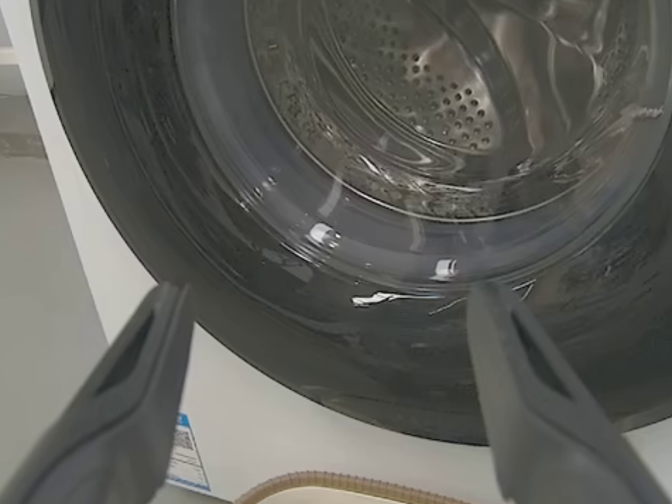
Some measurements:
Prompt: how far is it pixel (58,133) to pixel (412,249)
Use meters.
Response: 0.274m

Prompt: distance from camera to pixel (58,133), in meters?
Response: 0.499m

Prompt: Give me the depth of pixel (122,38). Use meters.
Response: 0.416m

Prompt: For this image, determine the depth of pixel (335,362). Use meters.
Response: 0.463m

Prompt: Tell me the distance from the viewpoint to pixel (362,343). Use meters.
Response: 0.450m

